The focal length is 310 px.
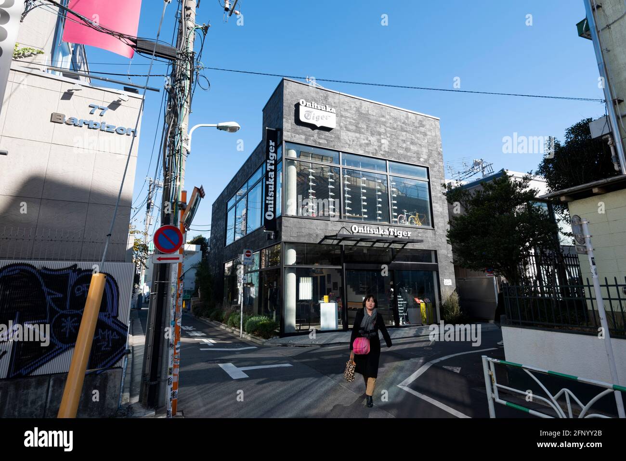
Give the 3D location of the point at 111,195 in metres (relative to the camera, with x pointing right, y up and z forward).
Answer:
(-4.52, 0.78, 7.01)

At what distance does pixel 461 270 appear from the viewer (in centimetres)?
2123

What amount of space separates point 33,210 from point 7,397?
357cm

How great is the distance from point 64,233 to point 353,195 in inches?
496

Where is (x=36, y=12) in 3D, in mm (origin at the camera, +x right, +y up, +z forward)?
(-8778, 6934, 9906)

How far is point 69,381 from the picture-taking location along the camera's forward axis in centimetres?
260

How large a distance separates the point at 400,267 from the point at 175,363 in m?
13.3

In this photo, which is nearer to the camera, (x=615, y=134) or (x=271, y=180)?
(x=615, y=134)

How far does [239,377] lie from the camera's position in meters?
7.31

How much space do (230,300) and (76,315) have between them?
16.2 m

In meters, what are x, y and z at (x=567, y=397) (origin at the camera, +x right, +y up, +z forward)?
(3.15, -2.06, 3.85)

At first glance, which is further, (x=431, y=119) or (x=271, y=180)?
(x=431, y=119)

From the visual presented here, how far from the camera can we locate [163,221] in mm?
6086

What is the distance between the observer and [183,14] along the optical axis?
696 centimetres

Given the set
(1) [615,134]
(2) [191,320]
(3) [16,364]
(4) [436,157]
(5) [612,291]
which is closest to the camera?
(3) [16,364]

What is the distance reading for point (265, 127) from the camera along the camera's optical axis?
17.7 meters

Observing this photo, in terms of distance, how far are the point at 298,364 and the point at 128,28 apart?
9397 millimetres

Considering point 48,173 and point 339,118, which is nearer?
point 48,173

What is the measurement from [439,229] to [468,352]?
31.2ft

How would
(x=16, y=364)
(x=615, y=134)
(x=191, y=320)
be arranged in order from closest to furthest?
(x=16, y=364), (x=615, y=134), (x=191, y=320)

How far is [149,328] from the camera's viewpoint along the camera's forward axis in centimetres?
578

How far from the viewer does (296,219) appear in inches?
579

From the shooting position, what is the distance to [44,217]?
21.0 ft
